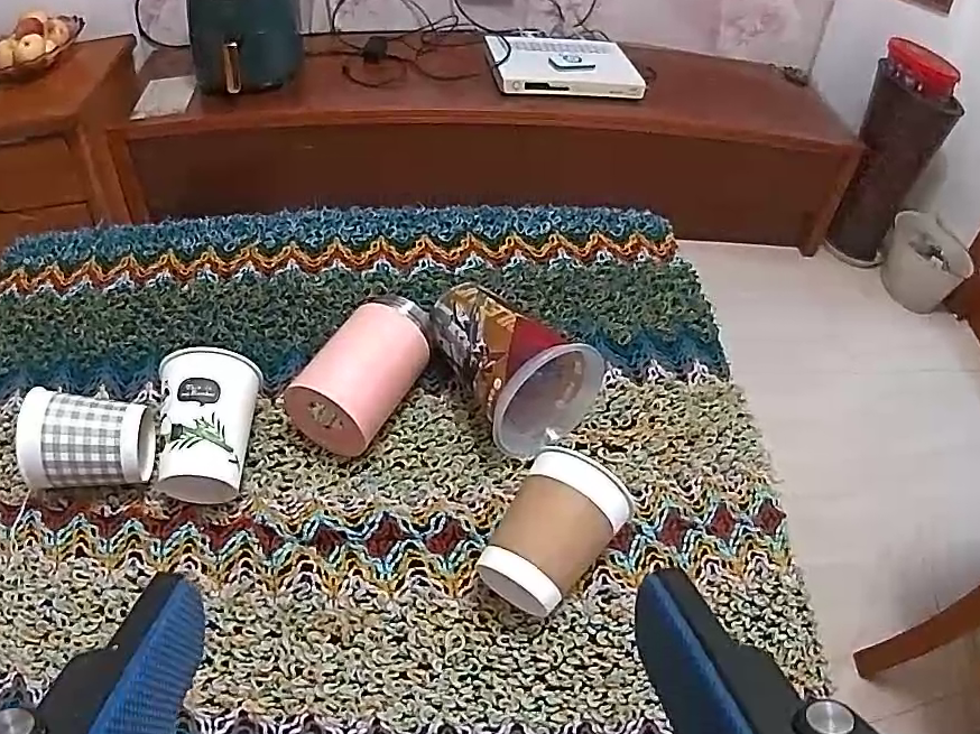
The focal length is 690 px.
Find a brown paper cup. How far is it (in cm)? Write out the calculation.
Position in the image: (557, 529)
Edge pixels: (509, 506), (594, 565)
Apparent size = sqrt((594 - 509)**2 + (565 - 506)**2) = 103 px
Physical size ~ 6.1 cm
Depth = focal length * physical size / apparent size = 690 * 6.1 / 103 = 40.9 cm
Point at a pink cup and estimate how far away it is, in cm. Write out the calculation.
Position in the image: (358, 370)
Edge pixels: (309, 440), (414, 303)
Apparent size = sqrt((414 - 309)**2 + (440 - 303)**2) = 173 px
Physical size ~ 11.9 cm
Depth = focal length * physical size / apparent size = 690 * 11.9 / 173 = 47.5 cm
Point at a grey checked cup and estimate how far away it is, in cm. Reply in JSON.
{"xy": [81, 437], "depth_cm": 41.0}
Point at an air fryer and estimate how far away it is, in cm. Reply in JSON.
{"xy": [242, 19], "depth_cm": 118.8}
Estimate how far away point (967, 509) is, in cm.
117.8
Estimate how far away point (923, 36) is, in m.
1.304
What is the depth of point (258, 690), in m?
0.373
